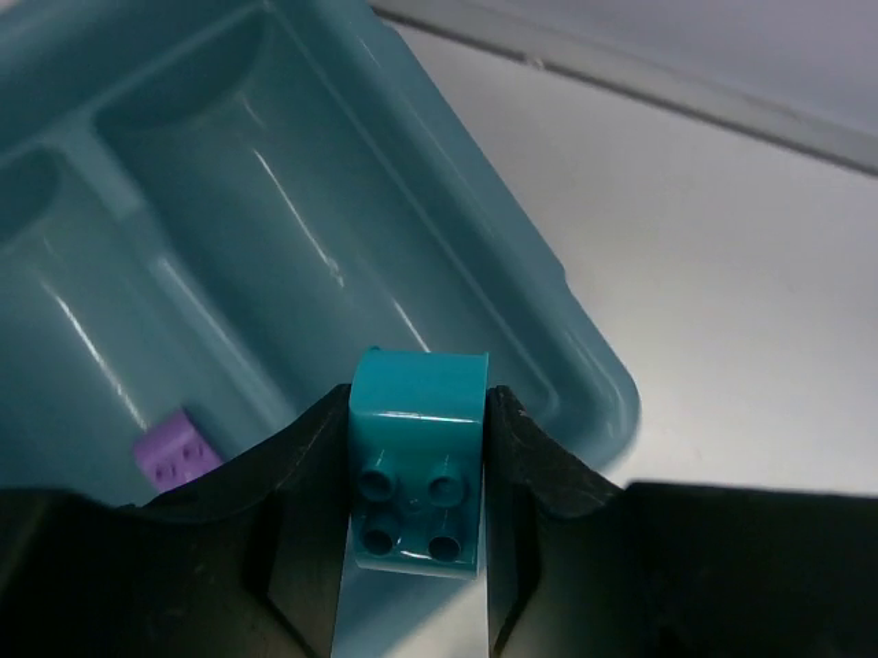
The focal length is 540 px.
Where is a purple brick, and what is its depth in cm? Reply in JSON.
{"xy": [172, 453], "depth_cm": 27.6}
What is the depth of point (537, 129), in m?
0.34
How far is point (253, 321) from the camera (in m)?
0.30
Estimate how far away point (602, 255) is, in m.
0.35
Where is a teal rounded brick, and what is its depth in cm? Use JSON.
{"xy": [416, 424], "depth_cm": 12.0}
